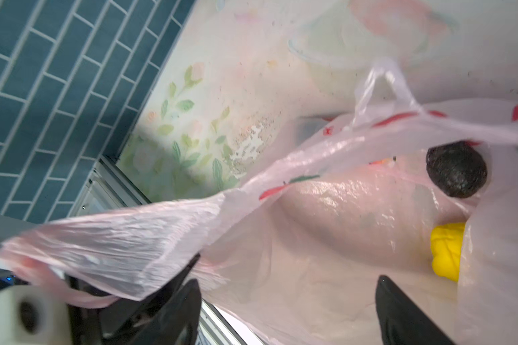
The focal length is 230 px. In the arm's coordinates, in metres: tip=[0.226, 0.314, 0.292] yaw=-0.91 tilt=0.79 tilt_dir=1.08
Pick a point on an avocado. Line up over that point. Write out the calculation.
Avocado: pixel (456, 171)
Spot straight below the gripper: (351, 236)
Gap right in the image: about 0.133 m
Gap up in the image: about 0.079 m
Image right, in the arm's axes = (cos(yaw), sin(yaw)) = (cos(-0.91), sin(-0.91)) = (0.614, -0.790)
Image up, in the arm's axes = (-sin(yaw), cos(yaw)) = (0.790, 0.614)
Move = gap right * image right + gap up * image up = 0.133 * (0.614, -0.790) + 0.079 * (0.790, 0.614) = (0.144, -0.057) m
New position = tip + move = (0.226, 0.314) + (0.144, -0.057) = (0.370, 0.257) m
Length of the move = sqrt(0.144^2 + (-0.057)^2) = 0.155 m
Lined up to begin with (within 0.02 m)? 0.155 >= 0.02, so no
